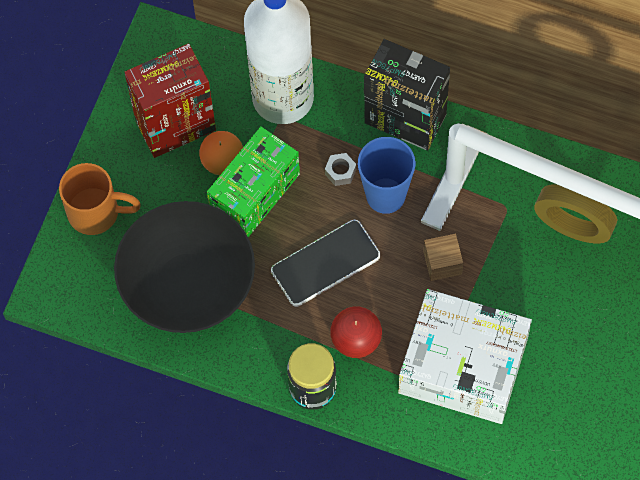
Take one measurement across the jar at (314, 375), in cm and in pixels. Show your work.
Physical size ~ 6.2 cm
Endpoints: (288, 377), (335, 375)
Size in pixels = sqrt((335 - 288)**2 + (377 - 375)**2) = 47 px
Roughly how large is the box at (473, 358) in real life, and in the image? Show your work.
Physical size ~ 14.6 cm
Endpoints: (410, 340), (517, 371)
Size in pixels = sqrt((517 - 410)**2 + (371 - 340)**2) = 111 px
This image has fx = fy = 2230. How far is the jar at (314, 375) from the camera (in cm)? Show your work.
Depth = focal length * physical size / size in pixels = 2230 * 6.2 / 47 = 294.2 cm
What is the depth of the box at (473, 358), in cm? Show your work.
Depth = focal length * physical size / size in pixels = 2230 * 14.6 / 111 = 293.3 cm
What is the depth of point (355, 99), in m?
3.177
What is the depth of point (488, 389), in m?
2.928
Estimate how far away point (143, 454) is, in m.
3.963
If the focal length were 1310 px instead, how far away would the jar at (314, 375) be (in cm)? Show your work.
Depth = focal length * physical size / size in pixels = 1310 * 6.2 / 47 = 172.8 cm
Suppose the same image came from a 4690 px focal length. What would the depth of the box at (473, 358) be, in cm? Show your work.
Depth = focal length * physical size / size in pixels = 4690 * 14.6 / 111 = 616.9 cm
